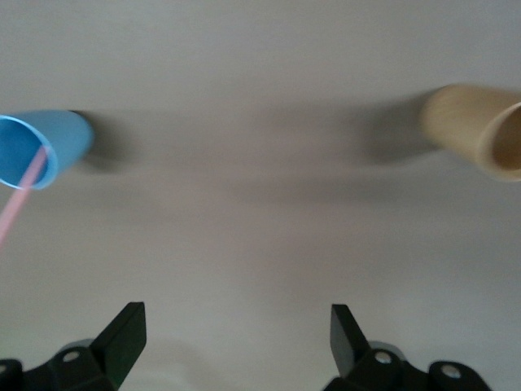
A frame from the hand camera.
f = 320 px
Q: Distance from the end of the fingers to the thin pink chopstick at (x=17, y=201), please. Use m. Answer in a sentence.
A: The Euclidean distance from the gripper fingertips to the thin pink chopstick at (x=17, y=201) is 0.240 meters.
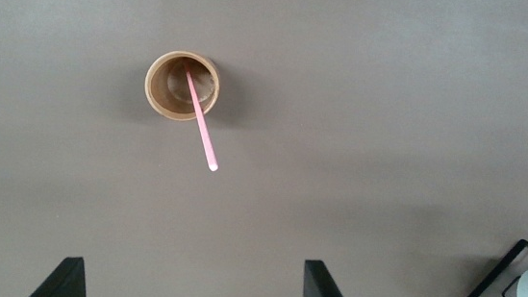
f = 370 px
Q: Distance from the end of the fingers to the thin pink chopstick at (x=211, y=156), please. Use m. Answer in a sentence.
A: The Euclidean distance from the gripper fingertips to the thin pink chopstick at (x=211, y=156) is 0.196 meters.
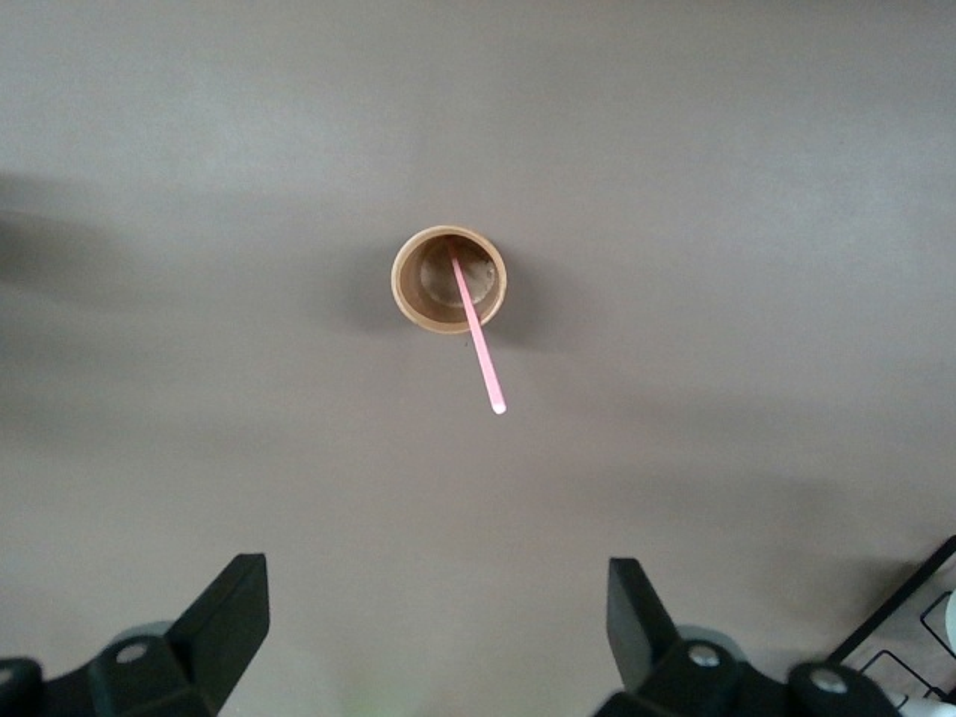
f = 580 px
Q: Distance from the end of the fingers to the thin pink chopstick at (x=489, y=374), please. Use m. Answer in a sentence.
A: The Euclidean distance from the gripper fingertips to the thin pink chopstick at (x=489, y=374) is 0.212 meters.
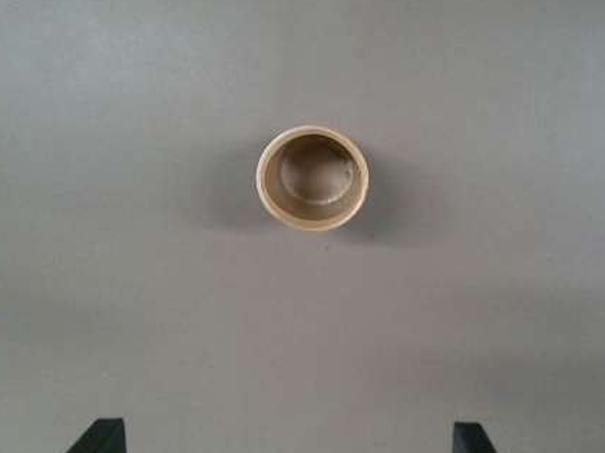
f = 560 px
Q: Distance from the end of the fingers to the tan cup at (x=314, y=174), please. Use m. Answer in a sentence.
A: The Euclidean distance from the gripper fingertips to the tan cup at (x=314, y=174) is 0.377 meters.
